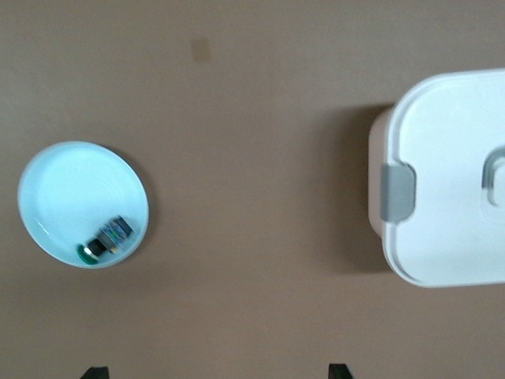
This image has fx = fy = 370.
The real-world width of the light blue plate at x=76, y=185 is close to 189 millimetres.
